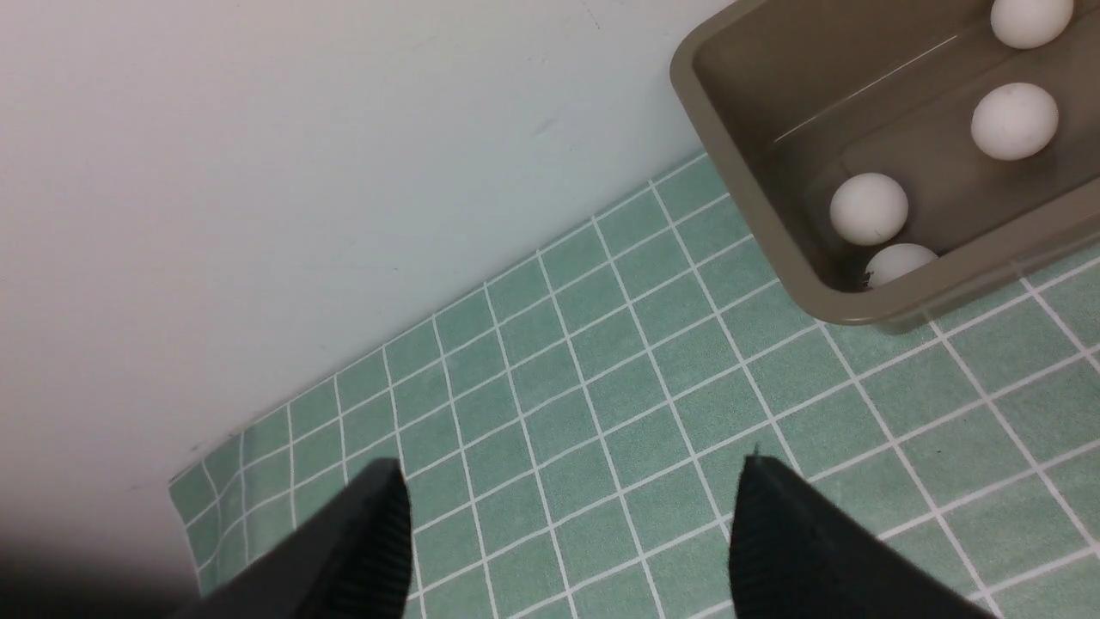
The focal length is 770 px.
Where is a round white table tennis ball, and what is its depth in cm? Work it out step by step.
Pixel: (869, 209)
Edges: (869, 173), (869, 245)
Apparent span = 245 − 173 = 72 px
Actual span ≈ 4.0 cm
Depth = focal length × actual span / apparent span = 770 × 4.0 / 72 = 42.8 cm
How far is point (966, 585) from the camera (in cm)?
34.7
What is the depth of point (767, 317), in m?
0.458
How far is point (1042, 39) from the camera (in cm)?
44.1
